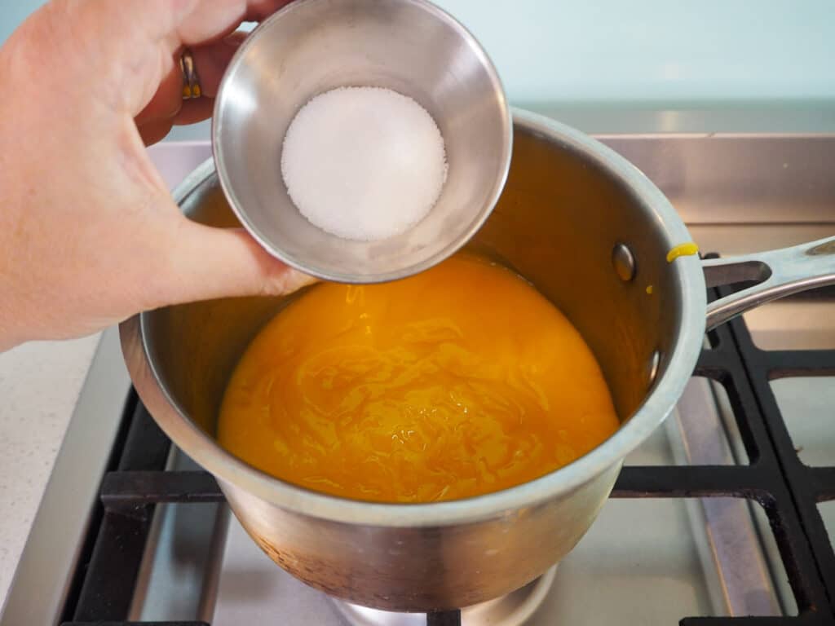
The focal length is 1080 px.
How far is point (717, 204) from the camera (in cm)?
47.1
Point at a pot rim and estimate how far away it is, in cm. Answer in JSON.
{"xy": [483, 501], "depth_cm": 27.3}
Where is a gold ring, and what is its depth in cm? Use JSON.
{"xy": [189, 76], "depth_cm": 35.4}
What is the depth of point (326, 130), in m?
0.35
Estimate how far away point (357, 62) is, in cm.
34.8
